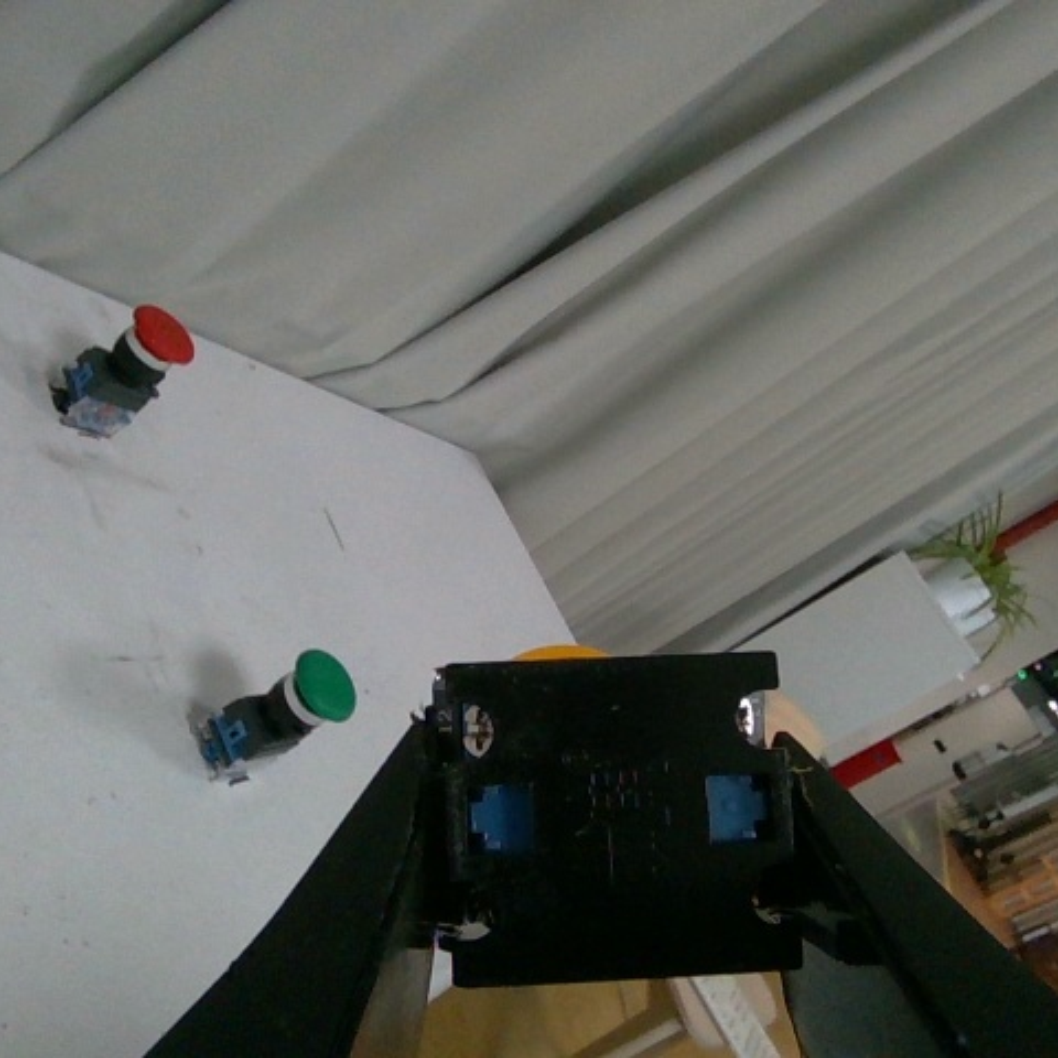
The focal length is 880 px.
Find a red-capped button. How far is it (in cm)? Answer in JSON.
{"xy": [162, 331], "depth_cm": 47.3}
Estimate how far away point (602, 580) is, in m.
1.344
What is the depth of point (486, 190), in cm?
62.4
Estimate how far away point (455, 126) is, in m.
0.559
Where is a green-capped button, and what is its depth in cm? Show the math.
Location: (322, 682)
Opposite edges: (298, 658), (352, 713)
Apparent span = √((352 − 298)² + (713 − 658)²) = 77 px
Real span ≈ 4.0 cm
Depth = focal length × real span / apparent span = 880 × 4.0 / 77 = 45.7 cm
